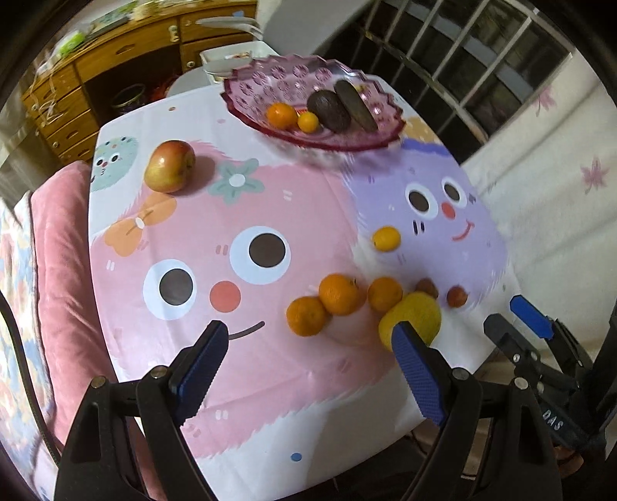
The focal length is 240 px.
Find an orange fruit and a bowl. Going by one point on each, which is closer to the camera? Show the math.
Orange fruit: at (307, 315), depth ~ 22.3 cm
Bowl: at (275, 79), depth ~ 32.7 cm
Depths: 22.3 < 32.7
Answer: orange fruit
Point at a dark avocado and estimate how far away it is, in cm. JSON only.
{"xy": [324, 103], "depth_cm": 30.3}
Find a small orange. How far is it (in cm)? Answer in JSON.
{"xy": [281, 115], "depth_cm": 29.6}
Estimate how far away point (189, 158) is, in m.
0.240
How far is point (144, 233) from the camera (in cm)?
24.3
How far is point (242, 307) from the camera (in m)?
0.245
